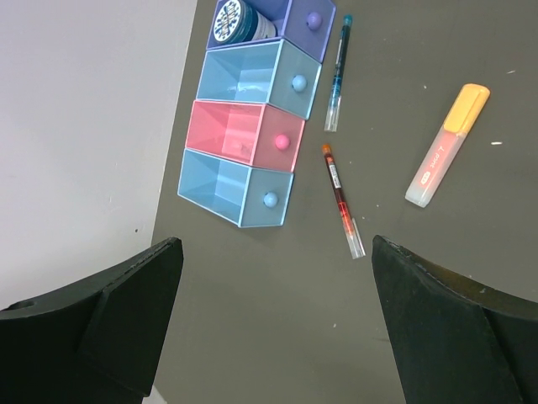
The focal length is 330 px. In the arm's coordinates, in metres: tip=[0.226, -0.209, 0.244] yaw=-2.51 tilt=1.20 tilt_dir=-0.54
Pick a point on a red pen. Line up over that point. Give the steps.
Red pen: at (350, 225)
Spot straight below the gripper: (448, 251)
Error right in the picture ≈ -0.098 m
Error up in the picture ≈ 0.031 m
Picture right, in the arm's axes = (cos(yaw), sin(yaw)) = (cos(-2.51), sin(-2.51)) = (-0.807, -0.590)
Picture up, in the arm's axes = (-sin(yaw), cos(yaw)) = (0.590, -0.807)
Move = error right × picture right + error up × picture up = -0.098 × (-0.807, -0.590) + 0.031 × (0.590, -0.807) = (0.097, 0.033) m
Goal = tip + move = (0.226, -0.209) + (0.097, 0.033) = (0.323, -0.176) m
Length of the move = √(0.097² + 0.033²) = 0.102 m
Lined up to begin with (within 0.02 m)? 0.102 ≥ 0.02, so no
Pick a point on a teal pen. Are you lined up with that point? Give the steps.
Teal pen: at (333, 111)
Spot straight below the gripper: (448, 251)
Error right in the picture ≈ -0.111 m
Error up in the picture ≈ 0.169 m
Picture right, in the arm's axes = (cos(yaw), sin(yaw)) = (cos(-2.51), sin(-2.51)) = (-0.807, -0.590)
Picture up, in the arm's axes = (-sin(yaw), cos(yaw)) = (0.590, -0.807)
Move = error right × picture right + error up × picture up = -0.111 × (-0.807, -0.590) + 0.169 × (0.590, -0.807) = (0.189, -0.071) m
Goal = tip + move = (0.226, -0.209) + (0.189, -0.071) = (0.415, -0.280) m
Length of the move = √(0.189² + (-0.071)²) = 0.202 m
Lined up (within 0.02 m)? 0.202 ≥ 0.02, so no
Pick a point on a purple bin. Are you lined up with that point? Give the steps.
Purple bin: at (303, 21)
Spot straight below the gripper: (448, 251)
Error right in the picture ≈ -0.116 m
Error up in the picture ≈ 0.270 m
Picture right, in the arm's axes = (cos(yaw), sin(yaw)) = (cos(-2.51), sin(-2.51)) = (-0.807, -0.590)
Picture up, in the arm's axes = (-sin(yaw), cos(yaw)) = (0.590, -0.807)
Move = error right × picture right + error up × picture up = -0.116 × (-0.807, -0.590) + 0.270 × (0.590, -0.807) = (0.253, -0.149) m
Goal = tip + move = (0.226, -0.209) + (0.253, -0.149) = (0.479, -0.358) m
Length of the move = √(0.253² + (-0.149)²) = 0.294 m
Lined up (within 0.02 m)? 0.294 ≥ 0.02, so no
